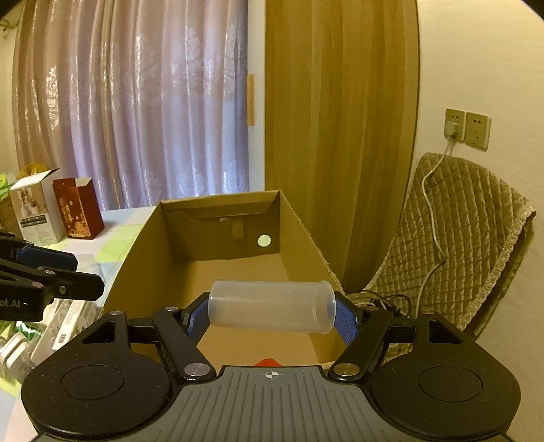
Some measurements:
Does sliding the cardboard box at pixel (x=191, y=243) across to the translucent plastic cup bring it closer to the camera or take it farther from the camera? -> closer
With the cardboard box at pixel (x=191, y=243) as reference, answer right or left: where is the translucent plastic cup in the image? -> right
